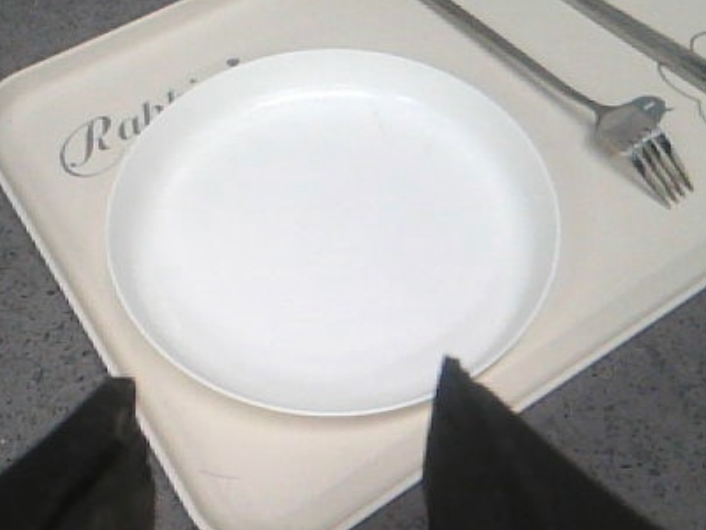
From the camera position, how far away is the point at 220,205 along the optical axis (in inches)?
14.69

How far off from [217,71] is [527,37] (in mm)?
155

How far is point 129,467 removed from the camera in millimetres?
105

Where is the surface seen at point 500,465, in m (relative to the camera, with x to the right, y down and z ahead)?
(0.016, 0.022, 0.098)

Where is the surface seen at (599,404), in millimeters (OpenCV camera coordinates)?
(90, 51, 327)

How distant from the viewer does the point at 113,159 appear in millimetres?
389

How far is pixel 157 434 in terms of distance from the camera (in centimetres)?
31.3

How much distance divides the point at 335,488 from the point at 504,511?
21.9cm

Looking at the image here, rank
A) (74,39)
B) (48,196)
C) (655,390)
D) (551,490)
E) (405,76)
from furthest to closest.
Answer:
(74,39) → (405,76) → (48,196) → (655,390) → (551,490)

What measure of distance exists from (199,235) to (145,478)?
25.7cm

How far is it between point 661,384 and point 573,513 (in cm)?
26.3

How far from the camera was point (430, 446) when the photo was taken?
5.07 inches

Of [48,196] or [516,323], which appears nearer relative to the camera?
[516,323]

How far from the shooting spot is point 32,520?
0.08m

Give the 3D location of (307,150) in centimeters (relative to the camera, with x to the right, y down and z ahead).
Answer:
(-2.1, -5.2, 39.1)

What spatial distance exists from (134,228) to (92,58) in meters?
0.12

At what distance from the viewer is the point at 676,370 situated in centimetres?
33.5

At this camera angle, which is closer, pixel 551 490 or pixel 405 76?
pixel 551 490

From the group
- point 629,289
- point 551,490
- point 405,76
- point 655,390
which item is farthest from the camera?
point 405,76

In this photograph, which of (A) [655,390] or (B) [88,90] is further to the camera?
(B) [88,90]

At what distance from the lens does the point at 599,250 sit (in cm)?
36.3

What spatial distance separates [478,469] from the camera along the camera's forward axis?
105mm

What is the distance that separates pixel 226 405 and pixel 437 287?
0.316 feet
